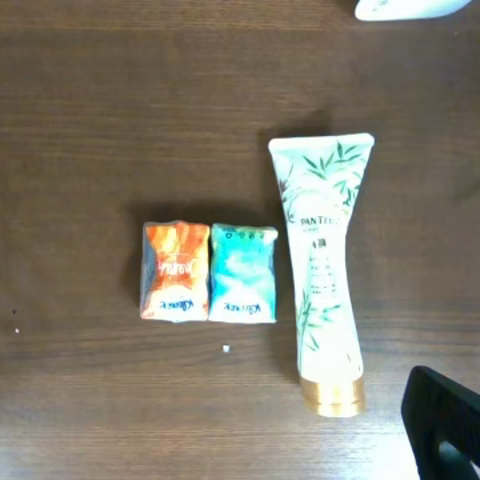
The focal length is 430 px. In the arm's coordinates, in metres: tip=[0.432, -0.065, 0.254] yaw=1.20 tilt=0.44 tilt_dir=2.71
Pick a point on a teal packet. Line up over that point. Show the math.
Teal packet: pixel (243, 244)
Where the gripper would land: (183, 280)
Error right in the picture ~ 0.044 m
Error up in the picture ~ 0.027 m
Picture right, in the arm's axes = (cos(yaw), sin(yaw)) = (cos(1.20), sin(1.20)) = (0.362, 0.932)
Picture up, in the arm's axes = (-sin(yaw), cos(yaw)) = (-0.932, 0.362)
Move = error right * picture right + error up * picture up = 0.044 * (0.362, 0.932) + 0.027 * (-0.932, 0.362) = (-0.009, 0.051) m
Goal = tip + move = (0.432, -0.065) + (-0.009, 0.051) = (0.423, -0.014) m
Distance to move = sqrt((-0.009)**2 + 0.051**2) = 0.052 m
Lined up already (within 0.02 m)? 0.052 >= 0.02, so no
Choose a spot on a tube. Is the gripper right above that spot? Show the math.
Tube: pixel (318, 162)
Where the gripper would land: (183, 280)
Error right in the picture ~ 0.099 m
Error up in the picture ~ 0.089 m
Picture right, in the arm's axes = (cos(yaw), sin(yaw)) = (cos(1.20), sin(1.20)) = (0.362, 0.932)
Picture up, in the arm's axes = (-sin(yaw), cos(yaw)) = (-0.932, 0.362)
Move = error right * picture right + error up * picture up = 0.099 * (0.362, 0.932) + 0.089 * (-0.932, 0.362) = (-0.047, 0.124) m
Goal = tip + move = (0.432, -0.065) + (-0.047, 0.124) = (0.385, 0.059) m
Distance to move = sqrt((-0.047)**2 + 0.124**2) = 0.133 m
Lined up (within 0.02 m)? 0.133 >= 0.02, so no
